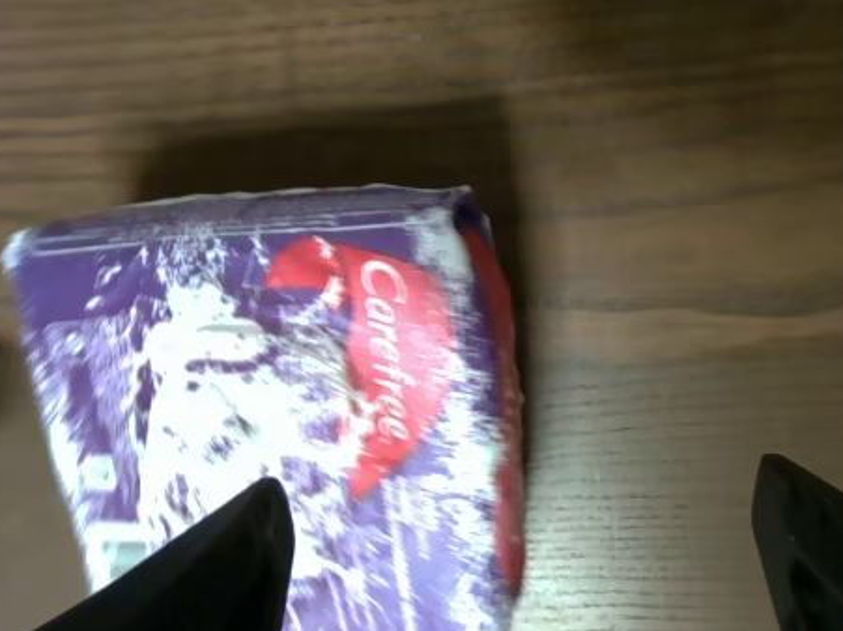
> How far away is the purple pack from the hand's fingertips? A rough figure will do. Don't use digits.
Seven centimetres
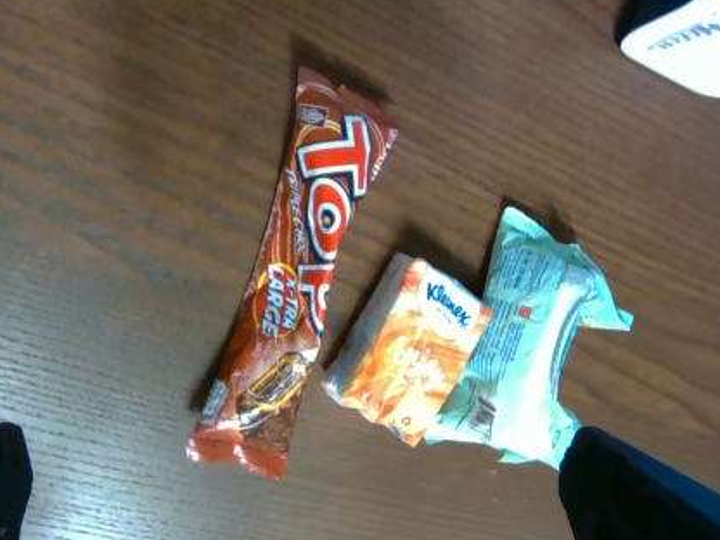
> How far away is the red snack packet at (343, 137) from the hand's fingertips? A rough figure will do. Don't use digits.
Sixteen centimetres
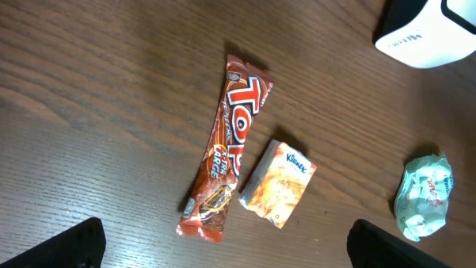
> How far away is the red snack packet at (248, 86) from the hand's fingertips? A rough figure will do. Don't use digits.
Sixteen centimetres
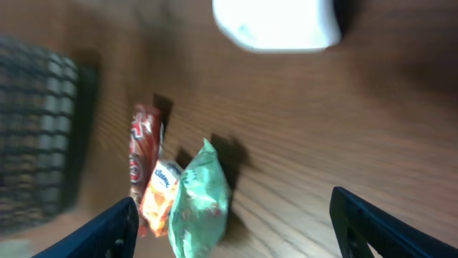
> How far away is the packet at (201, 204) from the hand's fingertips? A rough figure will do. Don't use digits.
Thirteen centimetres
